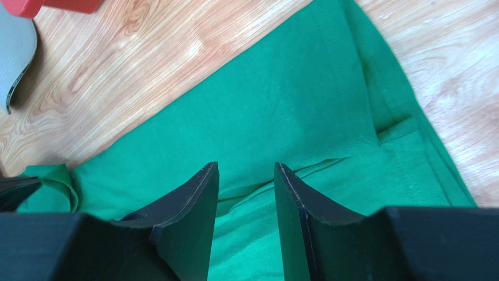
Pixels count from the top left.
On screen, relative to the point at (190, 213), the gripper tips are higher.
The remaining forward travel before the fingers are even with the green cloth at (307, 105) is 74 mm.
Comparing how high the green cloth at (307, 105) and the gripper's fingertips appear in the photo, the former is higher.
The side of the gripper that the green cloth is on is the right.
